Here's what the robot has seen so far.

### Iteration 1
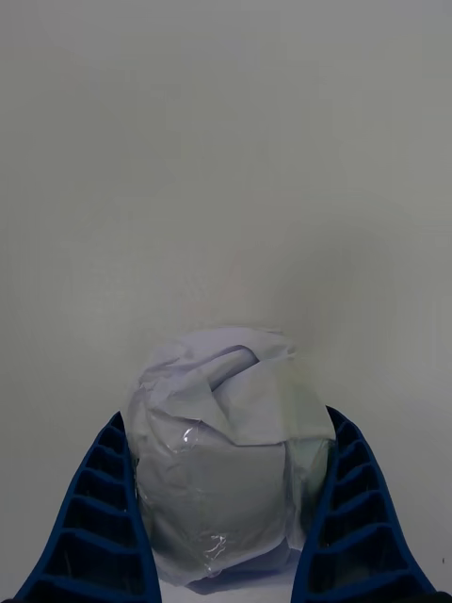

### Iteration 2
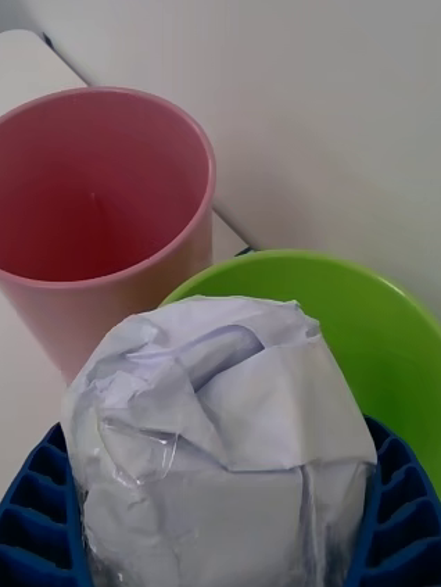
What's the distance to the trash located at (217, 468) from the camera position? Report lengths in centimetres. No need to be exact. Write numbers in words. Ten centimetres
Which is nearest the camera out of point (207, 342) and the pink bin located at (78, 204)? Point (207, 342)
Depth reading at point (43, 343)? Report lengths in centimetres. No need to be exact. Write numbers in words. Thirty-nine centimetres
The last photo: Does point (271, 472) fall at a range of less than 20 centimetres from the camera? Yes
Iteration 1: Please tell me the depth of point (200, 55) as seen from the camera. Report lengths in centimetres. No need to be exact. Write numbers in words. Sixteen centimetres
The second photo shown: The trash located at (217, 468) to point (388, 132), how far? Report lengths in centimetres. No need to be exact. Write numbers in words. Twenty-nine centimetres
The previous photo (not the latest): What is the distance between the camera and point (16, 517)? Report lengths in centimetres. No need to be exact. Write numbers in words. Fifteen centimetres
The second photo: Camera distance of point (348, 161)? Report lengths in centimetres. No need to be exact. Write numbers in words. Thirty-eight centimetres
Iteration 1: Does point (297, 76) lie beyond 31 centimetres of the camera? No
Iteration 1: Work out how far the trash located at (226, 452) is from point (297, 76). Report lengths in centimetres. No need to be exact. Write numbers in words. Fifteen centimetres
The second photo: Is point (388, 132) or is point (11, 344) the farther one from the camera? Point (11, 344)
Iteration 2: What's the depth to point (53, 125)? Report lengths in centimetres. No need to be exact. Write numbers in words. Thirty-eight centimetres
